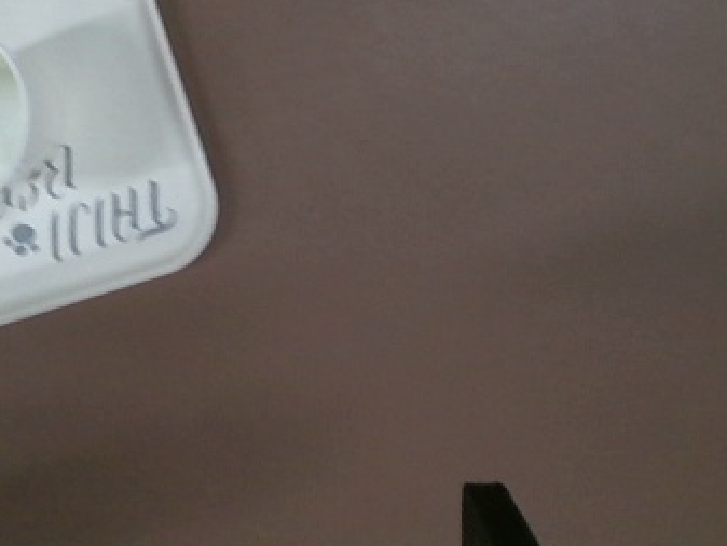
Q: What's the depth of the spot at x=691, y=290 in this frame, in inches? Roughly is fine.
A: Around 16 in.
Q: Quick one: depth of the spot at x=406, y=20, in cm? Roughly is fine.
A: Around 38 cm.
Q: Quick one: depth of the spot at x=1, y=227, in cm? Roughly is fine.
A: Around 38 cm.
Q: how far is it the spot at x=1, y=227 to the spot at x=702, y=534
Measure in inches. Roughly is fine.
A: Around 14 in.
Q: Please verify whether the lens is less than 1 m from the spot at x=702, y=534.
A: Yep.
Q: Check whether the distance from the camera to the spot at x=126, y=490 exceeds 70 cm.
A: Nope.
